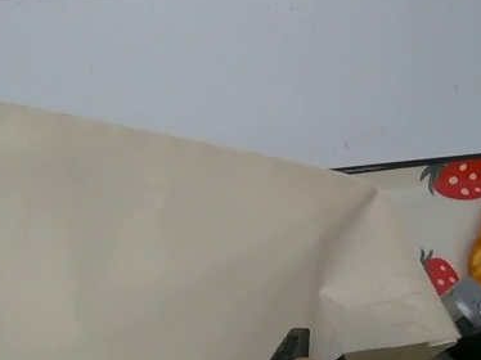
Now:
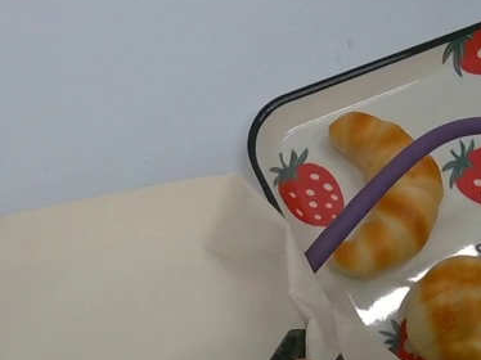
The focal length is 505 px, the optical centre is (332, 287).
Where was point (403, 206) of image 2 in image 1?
hidden
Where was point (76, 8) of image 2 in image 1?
[117, 54]
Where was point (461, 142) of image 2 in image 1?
[422, 248]
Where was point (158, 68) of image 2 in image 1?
[177, 123]
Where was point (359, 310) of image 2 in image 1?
out of view
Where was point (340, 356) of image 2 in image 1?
on the gripper
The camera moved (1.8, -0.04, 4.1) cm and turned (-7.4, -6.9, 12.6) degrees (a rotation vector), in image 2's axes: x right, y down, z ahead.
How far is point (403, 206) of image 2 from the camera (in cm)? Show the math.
Same point in image 1: hidden, so can't triangulate
Depth by eye ≈ 32.6 cm
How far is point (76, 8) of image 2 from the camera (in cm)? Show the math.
Same point in image 1: (117, 54)
Lens distortion: small
Corrected for the turn = (117, 54) rotated by (7.4, 6.9, -12.6) degrees = (122, 33)
Parallax in x = 122 − 76 = 46 px
Pixels from centre = 122 − 332 = -210 px
Depth = (focal length × move right − pixels from centre × move ahead) / parallax = (505 × 1.8 − (-210) × 4.1) / 46 = (909 − (-861)) / 46 = 1770 / 46 = 38.5 cm
